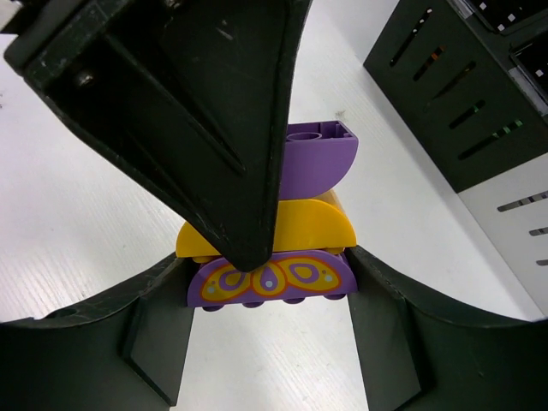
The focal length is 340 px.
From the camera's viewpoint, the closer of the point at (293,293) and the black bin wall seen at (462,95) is the point at (293,293).
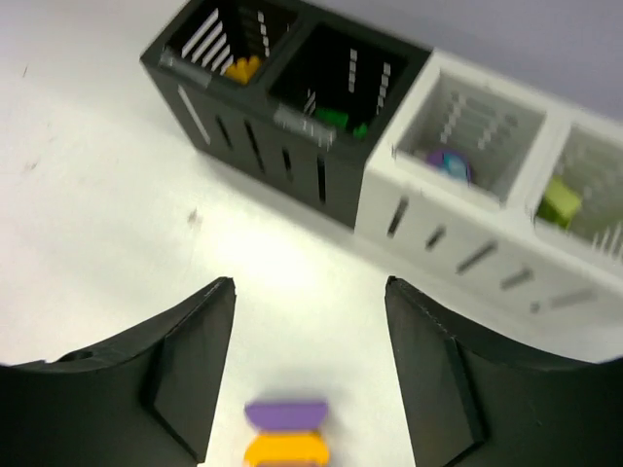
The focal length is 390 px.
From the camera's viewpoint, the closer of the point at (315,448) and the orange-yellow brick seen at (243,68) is the point at (315,448).
